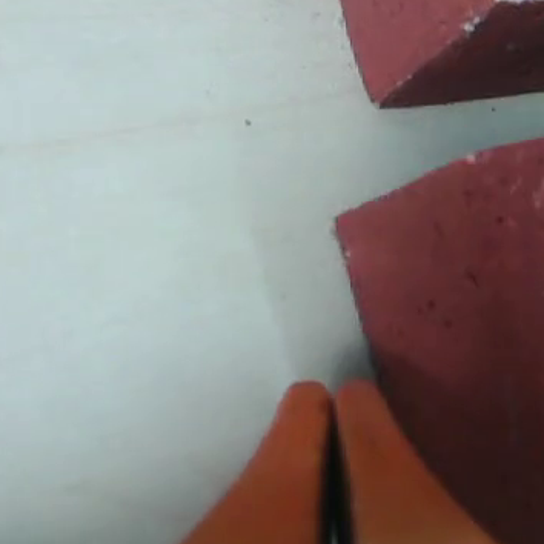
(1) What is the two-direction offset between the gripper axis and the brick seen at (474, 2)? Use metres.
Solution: right 0.023, up 0.065
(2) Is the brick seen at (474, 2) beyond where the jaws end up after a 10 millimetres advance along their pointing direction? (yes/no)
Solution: yes
